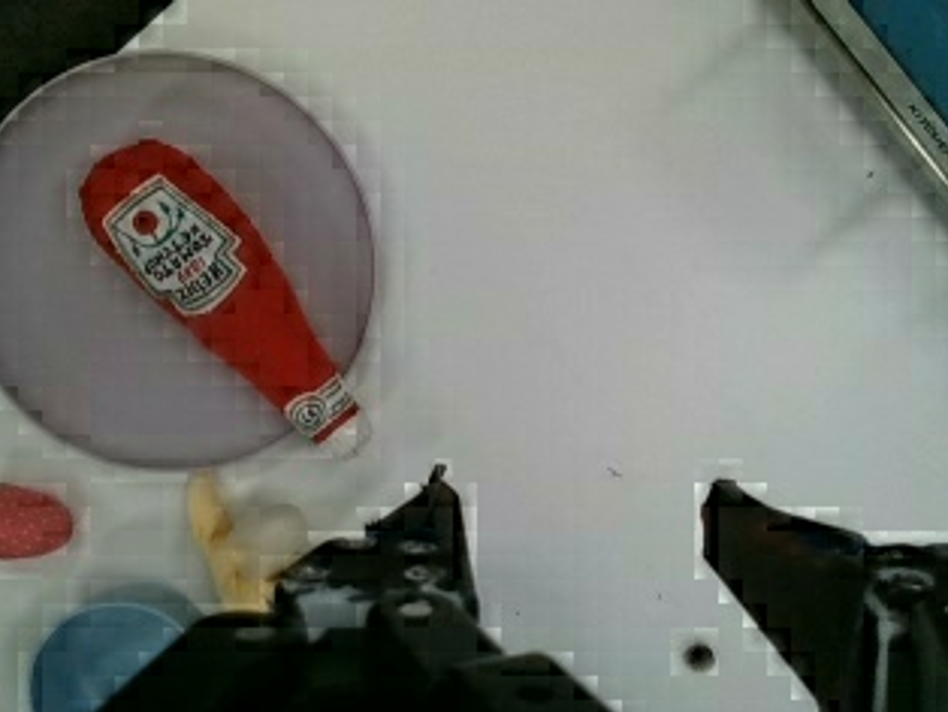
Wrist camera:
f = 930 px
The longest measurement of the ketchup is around eight inches.
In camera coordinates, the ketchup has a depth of twenty inches.
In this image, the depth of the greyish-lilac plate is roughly twenty-one inches.
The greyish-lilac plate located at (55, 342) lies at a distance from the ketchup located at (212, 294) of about four inches.
